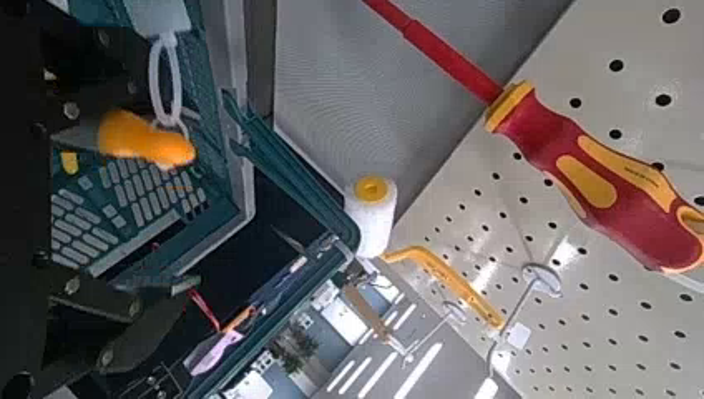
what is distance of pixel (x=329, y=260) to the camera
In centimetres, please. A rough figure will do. Maybe 22 centimetres.
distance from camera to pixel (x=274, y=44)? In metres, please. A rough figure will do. Estimated at 0.45 metres.
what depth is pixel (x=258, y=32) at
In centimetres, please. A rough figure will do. Maybe 42 centimetres.
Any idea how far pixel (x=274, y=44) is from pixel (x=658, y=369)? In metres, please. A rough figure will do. They're about 0.51 metres apart.
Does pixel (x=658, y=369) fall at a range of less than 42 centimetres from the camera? yep
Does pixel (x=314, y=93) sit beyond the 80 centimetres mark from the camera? nope
